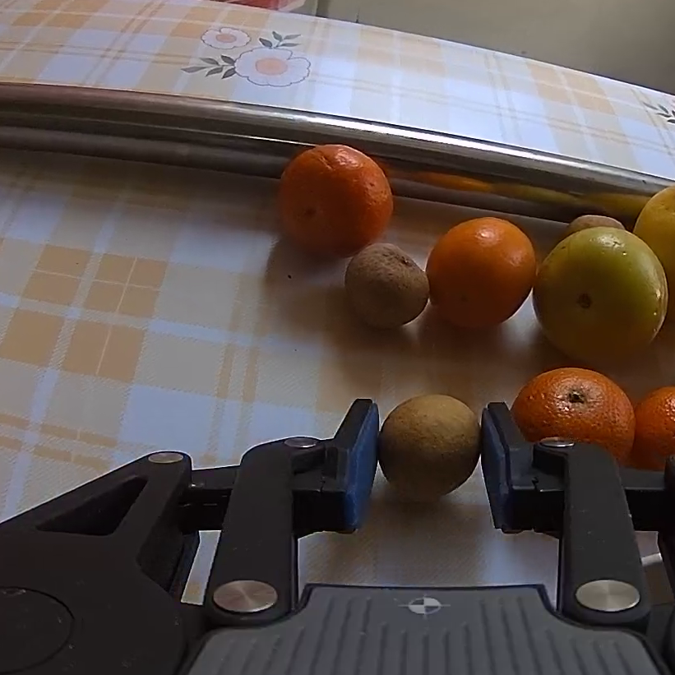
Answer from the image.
Q1. If you packed items into a bag while scanning the picture left to right, would the small brown fruit at 430,435 go in after the long steel tube?
A: yes B: no
A1. A: yes

Q2. If this picture were rotated 180 degrees, would the small brown fruit at 430,435 end up to the left or right of the long steel tube?
A: right B: left
A2. B: left

